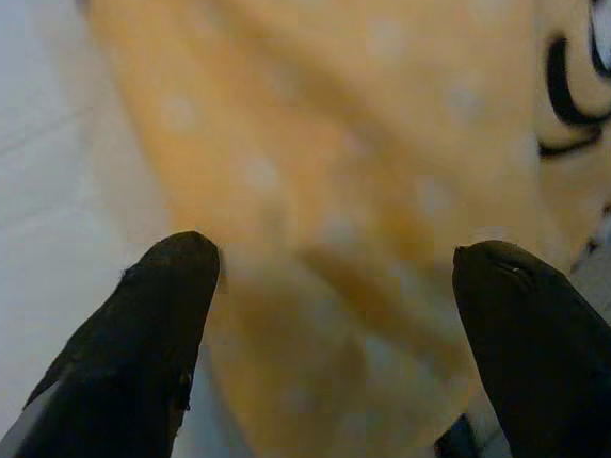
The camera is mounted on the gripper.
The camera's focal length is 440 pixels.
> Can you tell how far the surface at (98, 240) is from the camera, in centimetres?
Approx. 13.6 centimetres.
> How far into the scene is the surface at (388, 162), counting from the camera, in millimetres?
Approx. 106 millimetres.
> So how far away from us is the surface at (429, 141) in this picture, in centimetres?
Approx. 10.5 centimetres.
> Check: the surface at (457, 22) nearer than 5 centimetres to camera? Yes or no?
No.
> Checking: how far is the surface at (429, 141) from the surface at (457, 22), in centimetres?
Approx. 2.8 centimetres.
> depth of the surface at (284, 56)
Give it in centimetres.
Approx. 10.2 centimetres.
